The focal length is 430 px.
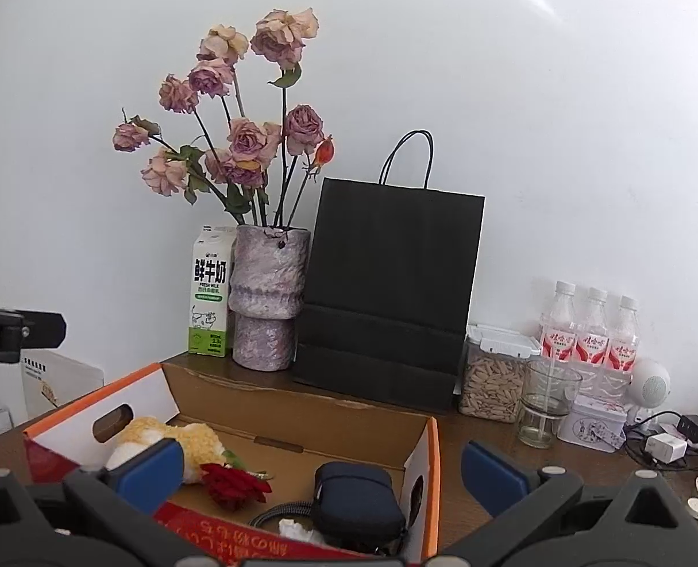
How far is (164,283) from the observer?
0.87 m

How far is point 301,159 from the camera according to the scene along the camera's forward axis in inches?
27.87

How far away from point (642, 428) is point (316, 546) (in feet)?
2.12

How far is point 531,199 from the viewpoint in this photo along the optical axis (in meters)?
0.67

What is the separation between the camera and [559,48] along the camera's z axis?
2.033 ft

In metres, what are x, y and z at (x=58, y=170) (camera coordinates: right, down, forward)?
(-0.777, -0.338, 0.942)

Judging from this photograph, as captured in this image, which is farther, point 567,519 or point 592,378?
point 592,378

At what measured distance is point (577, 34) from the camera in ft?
1.99

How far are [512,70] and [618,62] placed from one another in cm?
21.6

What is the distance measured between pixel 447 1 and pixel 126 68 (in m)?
0.74

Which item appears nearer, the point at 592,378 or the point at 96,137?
the point at 592,378

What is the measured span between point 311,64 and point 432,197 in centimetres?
37.2

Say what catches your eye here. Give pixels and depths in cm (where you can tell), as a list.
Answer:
- white tin [591,424]: 53.3 cm
- dark blue pouch [358,498]: 30.0 cm
- coiled black cable [281,513]

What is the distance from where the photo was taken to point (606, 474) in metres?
0.45

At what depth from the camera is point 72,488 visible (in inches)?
2.62

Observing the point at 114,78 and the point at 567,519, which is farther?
the point at 114,78

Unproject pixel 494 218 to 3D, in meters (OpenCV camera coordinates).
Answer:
(0.243, -0.113, 0.684)

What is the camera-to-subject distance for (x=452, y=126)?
2.255 feet
